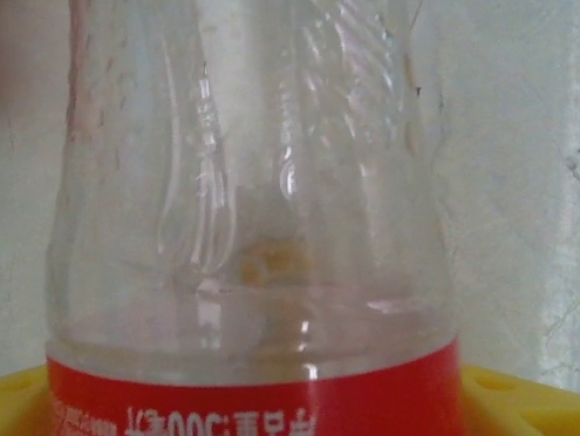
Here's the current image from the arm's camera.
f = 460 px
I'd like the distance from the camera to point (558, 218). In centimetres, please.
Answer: 10.5 centimetres.
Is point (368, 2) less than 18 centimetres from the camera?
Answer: Yes.
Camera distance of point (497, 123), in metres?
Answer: 0.105 metres.
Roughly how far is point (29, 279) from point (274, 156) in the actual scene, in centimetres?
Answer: 6.9 centimetres.
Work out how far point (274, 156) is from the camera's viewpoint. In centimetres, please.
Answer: 10.5 centimetres.
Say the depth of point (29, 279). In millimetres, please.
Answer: 111 millimetres.
